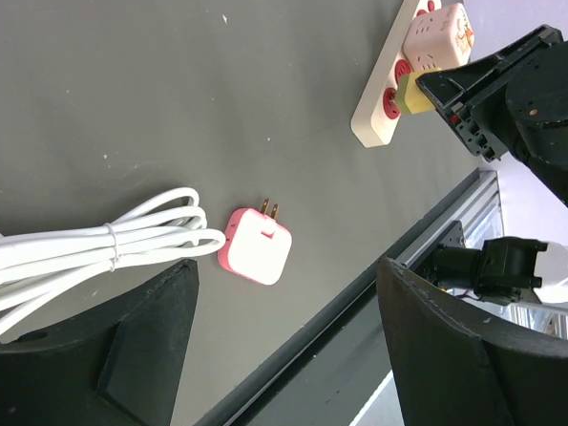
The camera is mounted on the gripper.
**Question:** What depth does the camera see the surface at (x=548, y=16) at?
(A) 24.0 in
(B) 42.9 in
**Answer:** A

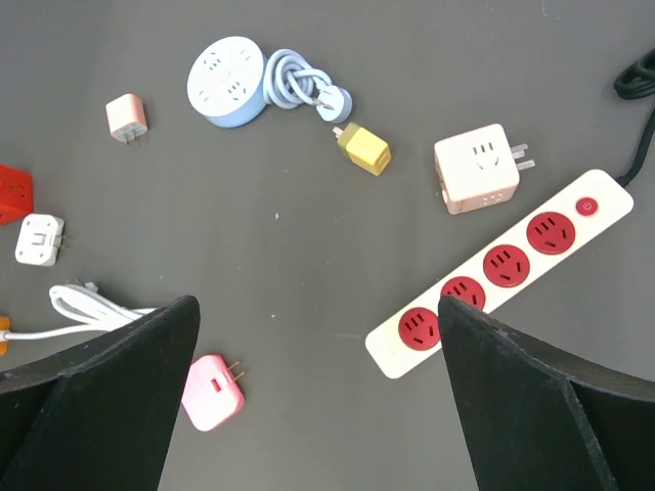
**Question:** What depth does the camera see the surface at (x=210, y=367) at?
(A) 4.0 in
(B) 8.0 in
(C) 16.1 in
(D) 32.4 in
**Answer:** C

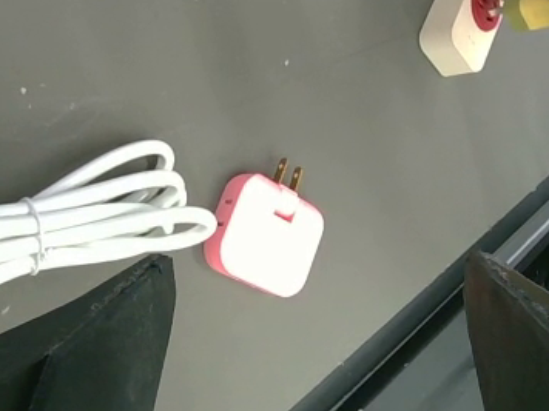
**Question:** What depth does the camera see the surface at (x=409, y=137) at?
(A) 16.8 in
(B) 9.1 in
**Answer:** A

